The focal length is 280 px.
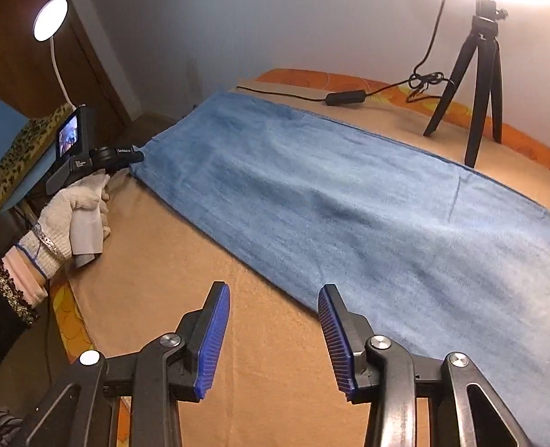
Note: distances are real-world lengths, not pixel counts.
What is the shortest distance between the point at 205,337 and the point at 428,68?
1.604 feet

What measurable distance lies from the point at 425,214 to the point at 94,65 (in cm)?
147.4

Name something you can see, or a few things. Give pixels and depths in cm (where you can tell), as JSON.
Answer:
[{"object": "glove", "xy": [77, 207], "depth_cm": 28.2}, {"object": "small screen", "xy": [67, 137]}, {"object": "pants", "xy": [379, 211], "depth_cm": 27.5}]

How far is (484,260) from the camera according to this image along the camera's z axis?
21.3cm

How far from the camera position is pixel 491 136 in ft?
1.01

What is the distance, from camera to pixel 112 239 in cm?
33.9

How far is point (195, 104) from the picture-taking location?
959mm

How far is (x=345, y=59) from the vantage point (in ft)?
1.49

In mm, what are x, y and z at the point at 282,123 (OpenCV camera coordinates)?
(13, -157, 413)

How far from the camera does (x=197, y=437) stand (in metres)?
0.18

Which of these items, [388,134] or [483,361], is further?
[388,134]

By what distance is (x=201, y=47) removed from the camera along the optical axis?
2.196 feet

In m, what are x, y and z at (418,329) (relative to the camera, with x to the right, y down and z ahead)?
(0.120, 0.089, 0.196)

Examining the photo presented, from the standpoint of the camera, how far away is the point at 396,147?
32.9 cm

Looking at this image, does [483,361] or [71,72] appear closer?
[483,361]

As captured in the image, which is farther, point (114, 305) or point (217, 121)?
point (217, 121)

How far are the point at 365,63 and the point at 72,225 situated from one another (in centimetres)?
54.3

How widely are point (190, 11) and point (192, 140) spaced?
0.46 m
